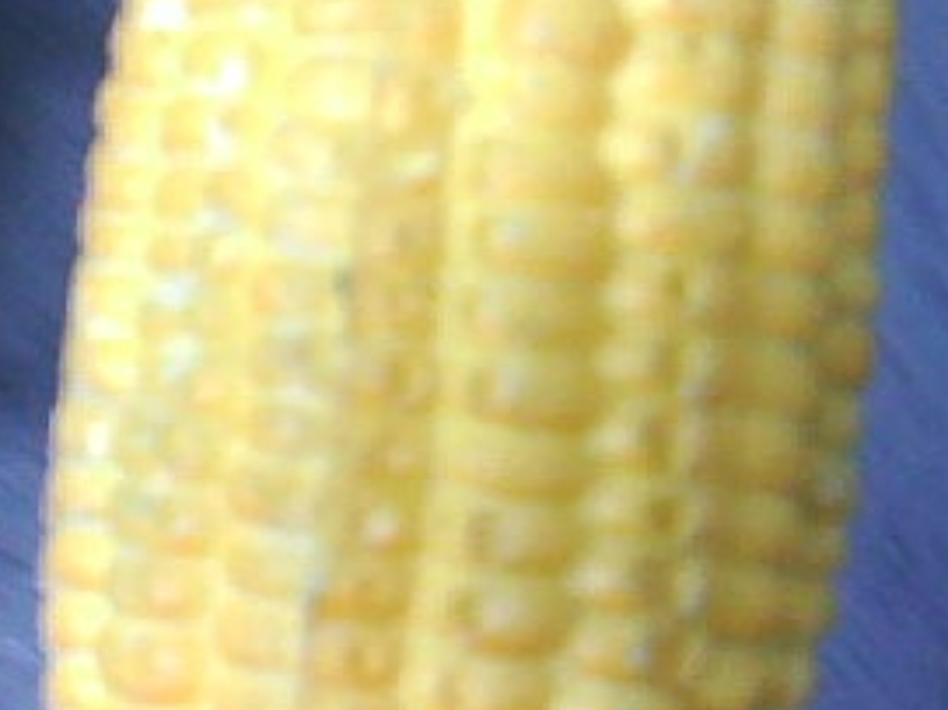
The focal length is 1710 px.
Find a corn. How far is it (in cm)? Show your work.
Pixel: (470, 348)
Opposite edges: (57, 443), (849, 501)
Span in pixels = sqrt((849 - 57)^2 + (501 - 443)^2) = 794 px
Actual span: about 4.1 cm
Distance from the camera = focal length * actual span / span in pixels = 1710 * 4.1 / 794 = 8.8 cm
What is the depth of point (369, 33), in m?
0.082
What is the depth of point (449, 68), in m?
0.082
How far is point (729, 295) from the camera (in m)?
0.083
